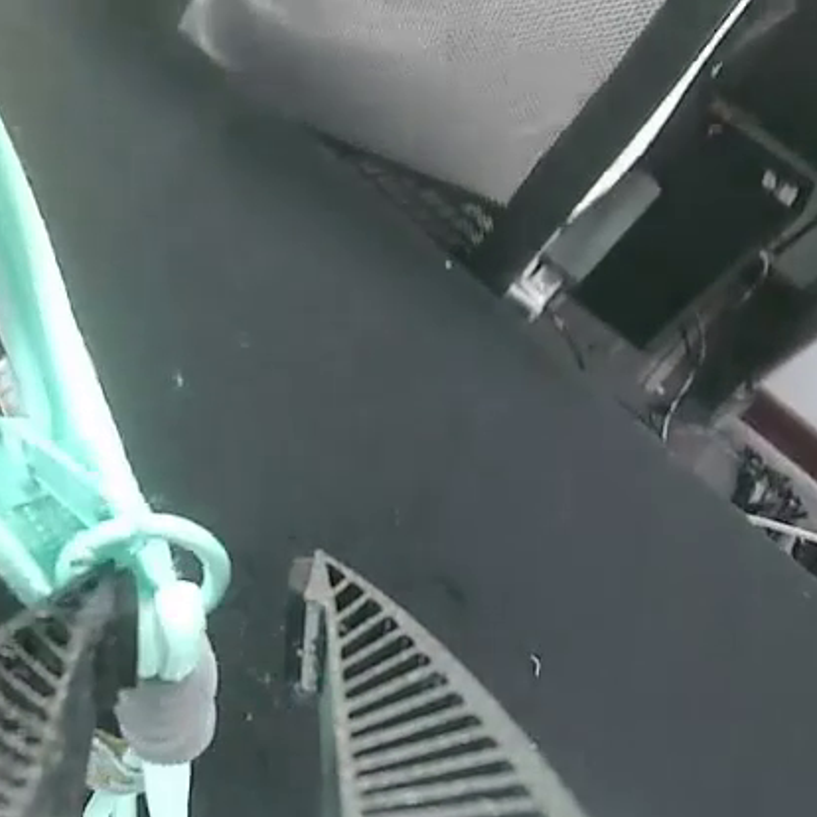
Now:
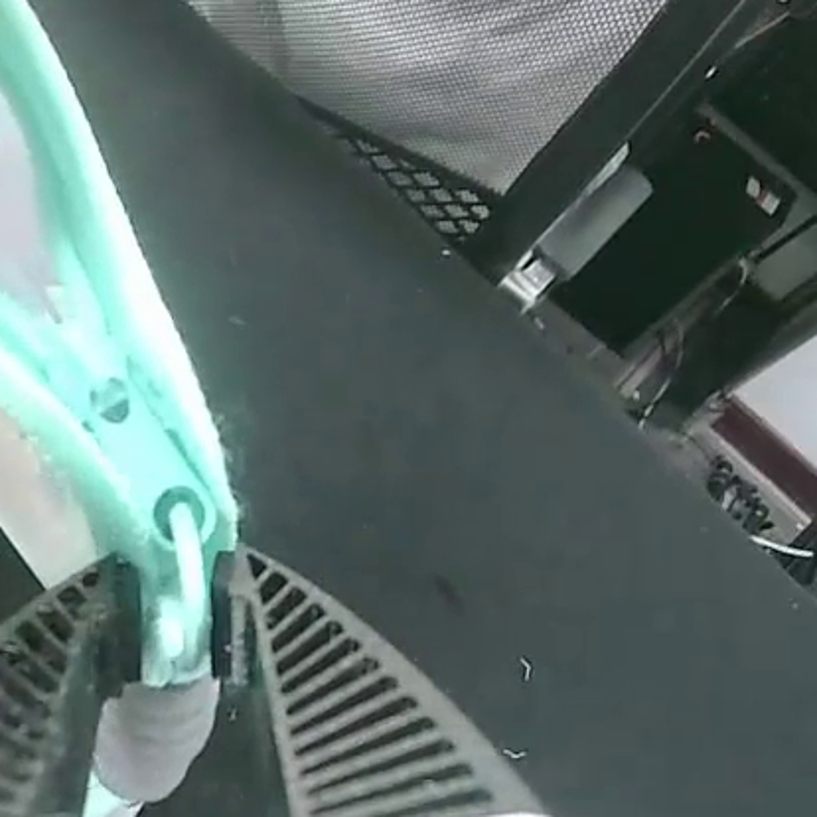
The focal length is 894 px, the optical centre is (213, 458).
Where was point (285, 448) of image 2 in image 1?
[293, 460]
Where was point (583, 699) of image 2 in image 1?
[593, 692]
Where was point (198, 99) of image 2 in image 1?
[201, 130]
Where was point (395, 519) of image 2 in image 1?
[403, 524]
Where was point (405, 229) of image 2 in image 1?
[406, 243]
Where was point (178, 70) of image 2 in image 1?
[181, 102]
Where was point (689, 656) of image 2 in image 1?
[700, 647]
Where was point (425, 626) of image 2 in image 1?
[435, 626]
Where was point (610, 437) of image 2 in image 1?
[616, 435]
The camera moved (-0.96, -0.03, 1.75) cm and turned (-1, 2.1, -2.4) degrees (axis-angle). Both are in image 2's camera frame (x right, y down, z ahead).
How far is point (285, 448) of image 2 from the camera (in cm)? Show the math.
In image 1: (293, 460)
Lens distortion: small
Corrected for the turn = (293, 460) rotated by (1, -2.1, 2.4) degrees = (260, 447)
Disparity in x = 260 - 285 = -25 px
Pixels from centre = 260 - 213 = 47 px
Depth = (focal length × move right - pixels from centre × move ahead) / disparity = (894 × (-0.96) - 47 × 1.75) / (-25) = (-858.24 - 82.25) / (-25) = -940.49 / (-25) = 37.6 cm
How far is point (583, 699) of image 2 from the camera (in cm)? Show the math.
In image 1: (593, 692)
Lens distortion: small
Corrected for the turn = (593, 692) rotated by (1, -2.1, 2.4) degrees = (544, 687)
Disparity in x = 544 - 583 = -39 px
Pixels from centre = 544 - 213 = 331 px
Depth = (focal length × move right - pixels from centre × move ahead) / disparity = (894 × (-0.96) - 331 × 1.75) / (-39) = (-858.24 - 579.25) / (-39) = -1437.49 / (-39) = 36.9 cm
